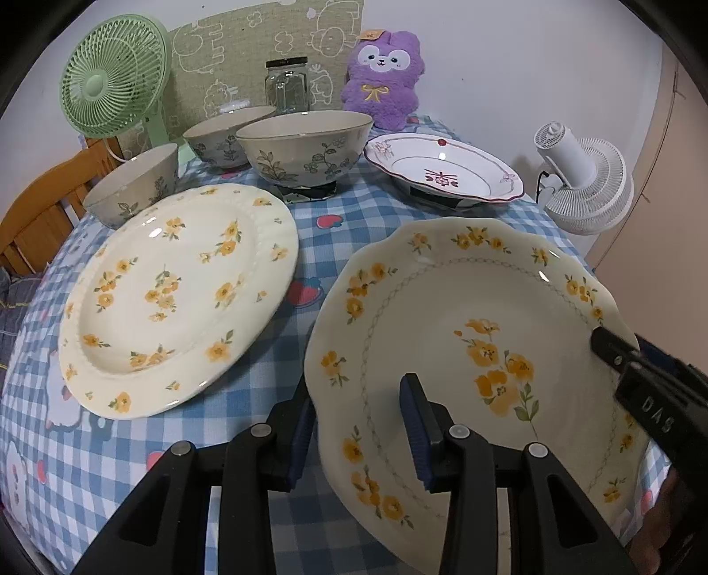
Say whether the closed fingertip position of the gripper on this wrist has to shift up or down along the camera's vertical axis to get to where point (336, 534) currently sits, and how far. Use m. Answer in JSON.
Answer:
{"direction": "down", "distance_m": 0.068}

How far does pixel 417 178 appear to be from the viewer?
0.26 meters

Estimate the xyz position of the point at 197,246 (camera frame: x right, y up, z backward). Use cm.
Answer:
(-13.1, 5.2, -19.2)

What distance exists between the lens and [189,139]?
22.3cm

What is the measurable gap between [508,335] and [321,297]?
0.396ft

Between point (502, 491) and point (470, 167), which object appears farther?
point (470, 167)

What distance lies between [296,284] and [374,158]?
6.05 inches

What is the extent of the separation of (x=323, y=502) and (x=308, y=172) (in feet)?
0.72

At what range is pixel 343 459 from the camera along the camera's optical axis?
0.284 feet

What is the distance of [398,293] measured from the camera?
0.505 feet

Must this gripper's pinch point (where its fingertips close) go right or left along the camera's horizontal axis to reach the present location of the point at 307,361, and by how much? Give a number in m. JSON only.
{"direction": "left", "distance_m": 0.020}

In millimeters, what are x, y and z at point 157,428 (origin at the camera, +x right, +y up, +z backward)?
(-115, -69, -115)

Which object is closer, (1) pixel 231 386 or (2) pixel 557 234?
(1) pixel 231 386

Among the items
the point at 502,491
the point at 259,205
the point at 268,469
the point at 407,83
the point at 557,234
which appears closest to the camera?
the point at 268,469

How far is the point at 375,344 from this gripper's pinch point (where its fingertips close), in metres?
0.02

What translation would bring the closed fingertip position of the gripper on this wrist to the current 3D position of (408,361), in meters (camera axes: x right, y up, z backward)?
(0.027, 0.008, -0.007)

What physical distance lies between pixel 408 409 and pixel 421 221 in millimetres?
116

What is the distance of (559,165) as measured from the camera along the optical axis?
411 mm

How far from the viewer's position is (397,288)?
0.15 metres

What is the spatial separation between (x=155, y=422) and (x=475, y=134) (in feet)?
2.49

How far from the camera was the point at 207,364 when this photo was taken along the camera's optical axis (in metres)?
0.11

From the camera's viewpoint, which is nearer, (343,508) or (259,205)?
(343,508)

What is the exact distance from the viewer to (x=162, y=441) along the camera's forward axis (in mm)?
111

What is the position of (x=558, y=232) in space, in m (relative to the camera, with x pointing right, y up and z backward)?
(0.225, 0.086, -0.235)

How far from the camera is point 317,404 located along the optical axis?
96 millimetres

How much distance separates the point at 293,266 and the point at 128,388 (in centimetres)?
11.3

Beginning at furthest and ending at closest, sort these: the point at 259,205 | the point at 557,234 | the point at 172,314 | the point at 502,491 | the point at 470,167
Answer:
1. the point at 470,167
2. the point at 557,234
3. the point at 259,205
4. the point at 172,314
5. the point at 502,491
